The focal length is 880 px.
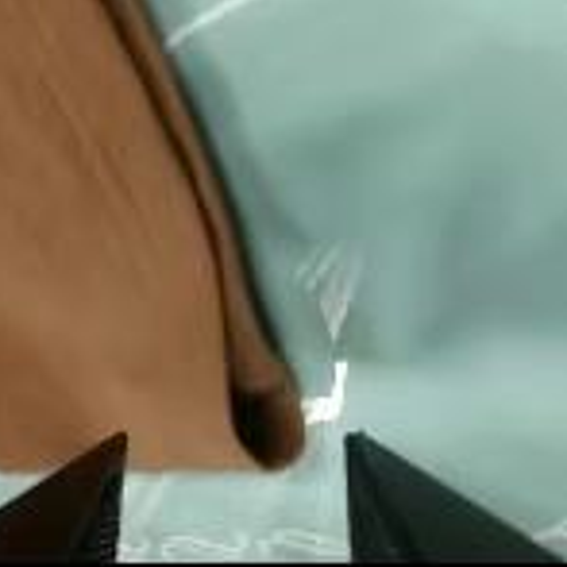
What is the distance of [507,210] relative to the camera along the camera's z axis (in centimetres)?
15.9

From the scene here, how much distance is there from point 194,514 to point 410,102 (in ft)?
0.492

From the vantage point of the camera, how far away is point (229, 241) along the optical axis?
0.185m

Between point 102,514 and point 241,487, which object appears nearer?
point 102,514

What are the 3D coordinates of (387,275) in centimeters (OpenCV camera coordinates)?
(2.1, -0.2, 17.8)

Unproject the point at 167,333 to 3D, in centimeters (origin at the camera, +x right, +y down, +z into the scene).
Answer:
(-2.7, 1.2, 20.4)

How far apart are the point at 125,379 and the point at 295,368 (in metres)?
0.047

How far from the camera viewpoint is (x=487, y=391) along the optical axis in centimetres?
18.5

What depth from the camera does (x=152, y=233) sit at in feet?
0.620

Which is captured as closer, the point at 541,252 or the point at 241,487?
the point at 541,252

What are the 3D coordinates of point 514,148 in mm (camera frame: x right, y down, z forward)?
(39, -23, 151)

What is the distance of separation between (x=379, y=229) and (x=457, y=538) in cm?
6.0

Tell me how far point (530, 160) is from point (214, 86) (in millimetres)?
60

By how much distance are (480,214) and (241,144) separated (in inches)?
1.88

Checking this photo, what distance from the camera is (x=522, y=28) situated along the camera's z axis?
0.140 meters

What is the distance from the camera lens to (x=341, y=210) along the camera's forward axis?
0.568 ft

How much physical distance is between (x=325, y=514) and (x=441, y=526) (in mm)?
89

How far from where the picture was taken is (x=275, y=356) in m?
0.203

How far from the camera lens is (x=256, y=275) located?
0.193m

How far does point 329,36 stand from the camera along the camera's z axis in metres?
0.153
